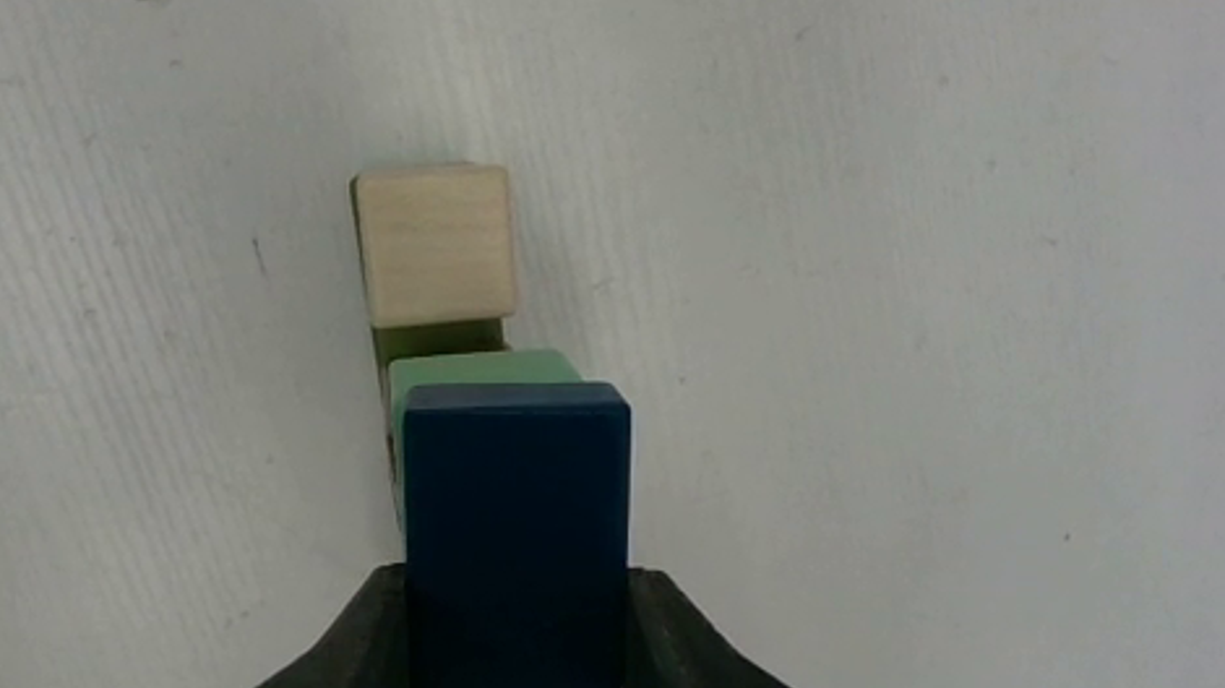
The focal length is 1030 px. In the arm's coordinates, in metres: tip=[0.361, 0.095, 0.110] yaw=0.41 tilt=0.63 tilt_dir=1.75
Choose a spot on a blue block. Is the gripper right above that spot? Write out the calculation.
Blue block: at (519, 470)
Going straight down, the gripper lands at: (527, 564)
Offset right in the picture ≈ -0.004 m
Offset up in the picture ≈ 0.020 m
Picture right, in the arm's axes = (cos(yaw), sin(yaw)) = (cos(0.41), sin(0.41)) = (0.917, 0.399)
Picture up, in the arm's axes = (-sin(yaw), cos(yaw)) = (-0.399, 0.917)
Move = offset right * picture right + offset up * picture up = -0.004 * (0.917, 0.399) + 0.020 * (-0.399, 0.917) = (-0.012, 0.017) m
Goal = tip + move = (0.361, 0.095) + (-0.012, 0.017) = (0.349, 0.112) m
Distance to move = sqrt((-0.012)^2 + 0.017^2) = 0.021 m
Lined up (within 0.02 m)? 0.021 >= 0.02, so no
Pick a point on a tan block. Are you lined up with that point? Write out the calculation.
Tan block: at (439, 248)
Going straight down, the gripper lands at: (527, 564)
Offset right in the picture ≈ -0.008 m
Offset up in the picture ≈ 0.041 m
Picture right, in the arm's axes = (cos(yaw), sin(yaw)) = (cos(0.41), sin(0.41)) = (0.917, 0.399)
Picture up, in the arm's axes = (-sin(yaw), cos(yaw)) = (-0.399, 0.917)
Move = offset right * picture right + offset up * picture up = -0.008 * (0.917, 0.399) + 0.041 * (-0.399, 0.917) = (-0.024, 0.034) m
Goal = tip + move = (0.361, 0.095) + (-0.024, 0.034) = (0.337, 0.129) m
Distance to move = sqrt((-0.024)^2 + 0.034^2) = 0.042 m
Lined up (within 0.02 m)? 0.042 >= 0.02, so no
